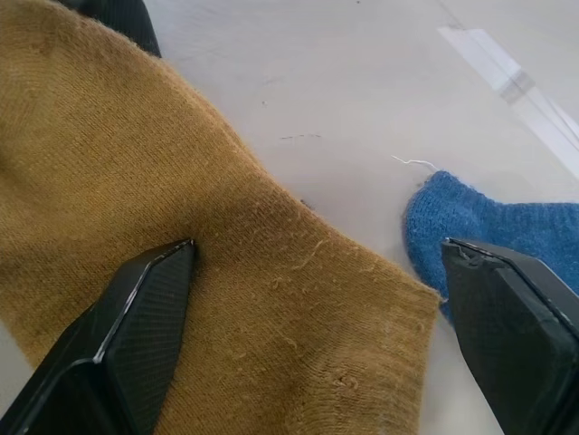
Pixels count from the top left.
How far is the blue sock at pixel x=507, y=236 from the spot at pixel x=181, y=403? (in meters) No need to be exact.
It comes to 0.13 m.
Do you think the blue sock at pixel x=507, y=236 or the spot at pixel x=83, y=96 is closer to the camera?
The nearer one is the spot at pixel x=83, y=96.
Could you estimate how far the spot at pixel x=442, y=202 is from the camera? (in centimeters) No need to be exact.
Roughly 14 cm.
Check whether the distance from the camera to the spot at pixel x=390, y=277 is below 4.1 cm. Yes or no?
no
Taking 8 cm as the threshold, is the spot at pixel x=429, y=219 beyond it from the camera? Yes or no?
yes
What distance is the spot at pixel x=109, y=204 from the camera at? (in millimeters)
Approximately 95 mm.
